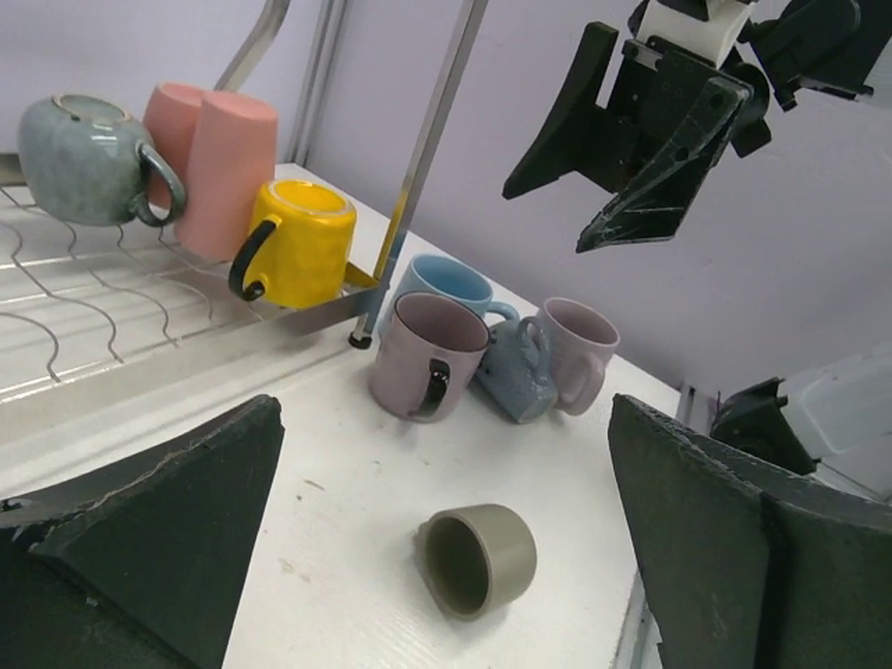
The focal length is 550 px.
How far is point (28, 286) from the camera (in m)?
0.440
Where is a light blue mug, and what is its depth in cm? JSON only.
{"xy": [448, 271], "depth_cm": 58.7}
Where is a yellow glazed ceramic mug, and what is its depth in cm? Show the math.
Location: (289, 264)
Edge pixels: (280, 305), (307, 181)
Size in pixels = √((307 − 280)² + (305 − 181)²) = 127 px
Actual size ≈ 11.0 cm
Distance = focal length × actual size / size in pixels = 550 × 11.0 / 127 = 47.6 cm
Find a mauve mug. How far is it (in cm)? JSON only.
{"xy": [583, 342], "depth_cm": 54.9}
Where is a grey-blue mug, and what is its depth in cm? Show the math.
Location: (88, 156)
Edge pixels: (100, 225), (103, 101)
Size in pixels = √((103 − 100)² + (225 − 101)²) = 124 px
Actual size ≈ 10.2 cm
Distance = focal length × actual size / size in pixels = 550 × 10.2 / 124 = 45.2 cm
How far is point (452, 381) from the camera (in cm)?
45.8
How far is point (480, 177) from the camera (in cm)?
81.8
